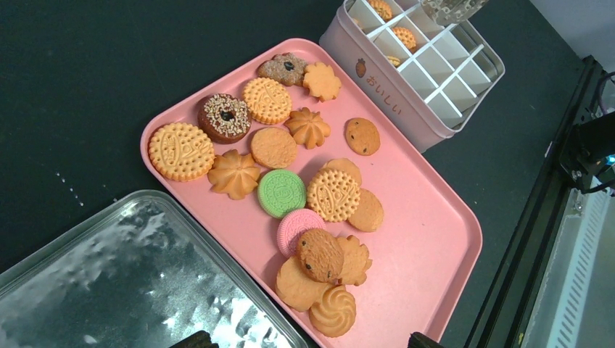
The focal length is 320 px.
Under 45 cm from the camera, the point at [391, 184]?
Yes
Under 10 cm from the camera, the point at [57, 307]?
No
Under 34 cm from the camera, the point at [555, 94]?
No
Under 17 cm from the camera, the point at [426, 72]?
No
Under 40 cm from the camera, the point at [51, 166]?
Yes
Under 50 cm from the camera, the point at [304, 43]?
Yes
